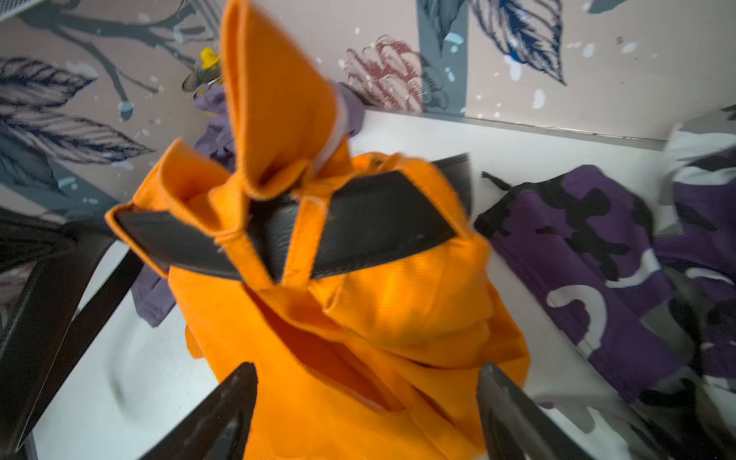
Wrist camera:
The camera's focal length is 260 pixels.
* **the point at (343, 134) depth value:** 101mm
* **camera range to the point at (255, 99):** 70mm
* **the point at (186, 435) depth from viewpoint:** 63mm
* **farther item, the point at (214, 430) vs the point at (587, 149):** The point at (587, 149)
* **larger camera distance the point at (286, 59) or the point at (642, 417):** The point at (642, 417)
